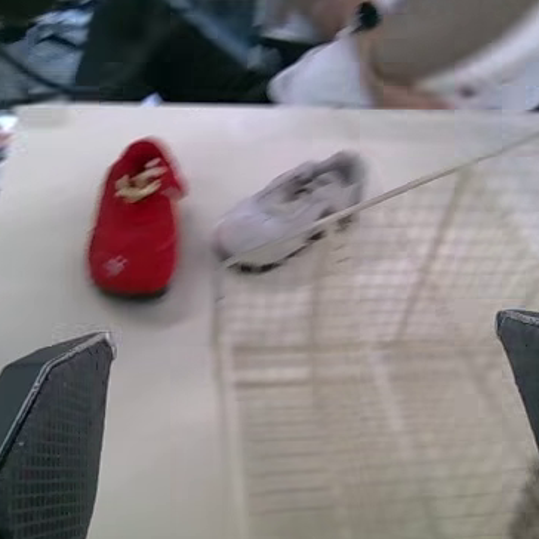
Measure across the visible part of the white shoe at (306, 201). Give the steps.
Real size ≈ 15.4 cm
Edges: (223, 258), (363, 164)
Apparent size = √((363 - 223)² + (258 - 164)²) = 169 px
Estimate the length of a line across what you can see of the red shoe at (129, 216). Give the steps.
Real size ≈ 6.5 cm
Edges: (97, 211), (176, 225)
Apparent size = √((176 - 97)² + (225 - 211)²) = 80 px
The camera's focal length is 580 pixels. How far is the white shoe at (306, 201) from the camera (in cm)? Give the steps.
Distance from the camera = focal length · real size / apparent size = 580 · 15.4 / 169 = 52.9 cm
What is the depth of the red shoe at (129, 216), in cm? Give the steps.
Distance from the camera = focal length · real size / apparent size = 580 · 6.5 / 80 = 47.1 cm
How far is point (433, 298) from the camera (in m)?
0.504
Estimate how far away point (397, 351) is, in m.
0.456
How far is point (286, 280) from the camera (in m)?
0.497
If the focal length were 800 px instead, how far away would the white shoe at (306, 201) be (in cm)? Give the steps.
Distance from the camera = focal length · real size / apparent size = 800 · 15.4 / 169 = 72.9 cm
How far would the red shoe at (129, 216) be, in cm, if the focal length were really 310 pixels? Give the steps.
Distance from the camera = focal length · real size / apparent size = 310 · 6.5 / 80 = 25.2 cm
